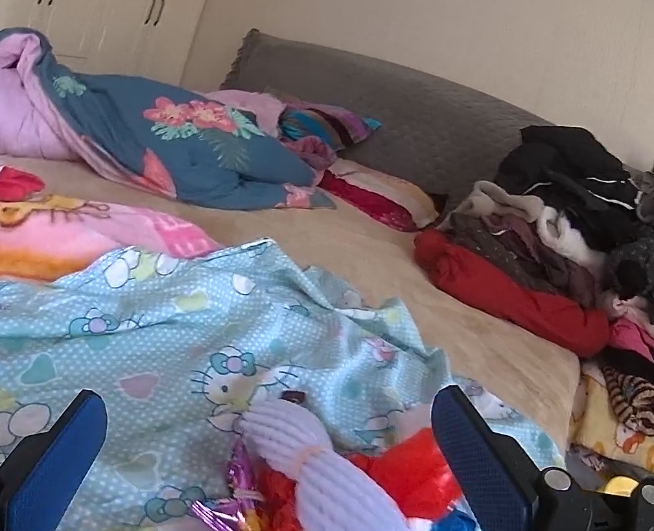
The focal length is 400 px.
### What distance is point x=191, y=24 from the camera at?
2479 millimeters

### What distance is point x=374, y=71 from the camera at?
1714 millimeters

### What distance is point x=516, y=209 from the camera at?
968 millimeters

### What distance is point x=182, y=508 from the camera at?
208 millimeters

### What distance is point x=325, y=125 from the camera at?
1589 millimeters

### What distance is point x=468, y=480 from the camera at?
87 millimeters

